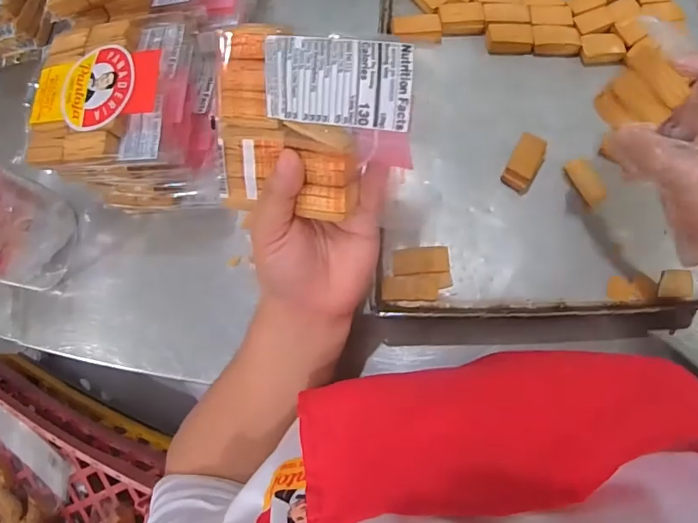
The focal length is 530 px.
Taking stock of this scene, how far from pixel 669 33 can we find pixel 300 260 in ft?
0.827

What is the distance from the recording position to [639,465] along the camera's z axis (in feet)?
0.677

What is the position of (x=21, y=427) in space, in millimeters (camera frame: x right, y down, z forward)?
(-694, 350, 898)

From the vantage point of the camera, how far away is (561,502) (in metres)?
0.202

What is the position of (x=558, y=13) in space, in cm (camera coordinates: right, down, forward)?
(17.2, -21.1, 38.5)

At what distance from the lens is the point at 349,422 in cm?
26.8

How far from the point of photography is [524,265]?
36.9 centimetres

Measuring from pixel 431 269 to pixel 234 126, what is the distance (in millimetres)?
170

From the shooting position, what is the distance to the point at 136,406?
1.361 m

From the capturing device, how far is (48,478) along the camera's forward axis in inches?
35.90

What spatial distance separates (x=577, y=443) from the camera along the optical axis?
226 millimetres

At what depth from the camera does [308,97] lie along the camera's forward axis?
263mm

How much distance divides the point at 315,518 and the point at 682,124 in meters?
0.297

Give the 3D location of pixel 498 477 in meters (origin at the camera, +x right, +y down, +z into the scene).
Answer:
(0.064, 0.101, 0.220)

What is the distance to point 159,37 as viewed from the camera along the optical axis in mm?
345
